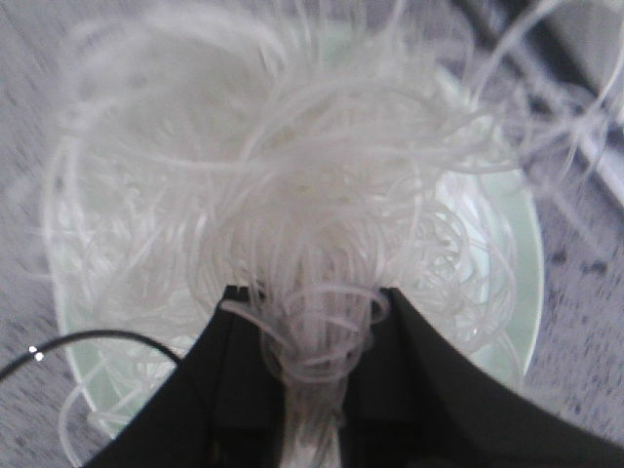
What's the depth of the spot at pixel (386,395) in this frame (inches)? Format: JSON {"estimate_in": 3.2}
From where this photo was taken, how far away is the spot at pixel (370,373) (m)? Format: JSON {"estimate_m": 0.085}
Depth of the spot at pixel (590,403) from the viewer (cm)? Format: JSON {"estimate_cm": 21.9}
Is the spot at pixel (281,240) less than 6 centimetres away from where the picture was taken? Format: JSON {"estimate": false}
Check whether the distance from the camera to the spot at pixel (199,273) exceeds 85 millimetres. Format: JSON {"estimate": true}
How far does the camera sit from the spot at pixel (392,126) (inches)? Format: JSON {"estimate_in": 7.3}
